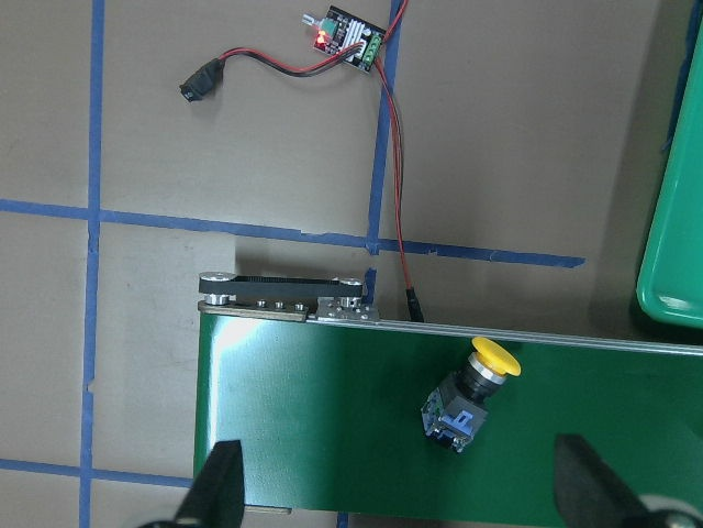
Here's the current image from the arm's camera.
Distance and direction, both horizontal and vertical, from the gripper's aim to the green tray seen at [670, 285] in cm? Tell me briefly.
Needs 25.8cm to the right and 0.9cm up to point at the green tray seen at [670, 285].
Is the gripper currently to the right of the yellow button, so that it must move left?
no
How far away along the pointing direction is the yellow button from the gripper fingertips in cm? Tell me briefly.
About 18.1cm.
Looking down the gripper's axis, how far ahead of the tips is the green tray seen at [670, 285] in cm? Tell me briefly.
About 28.4cm, forward only.
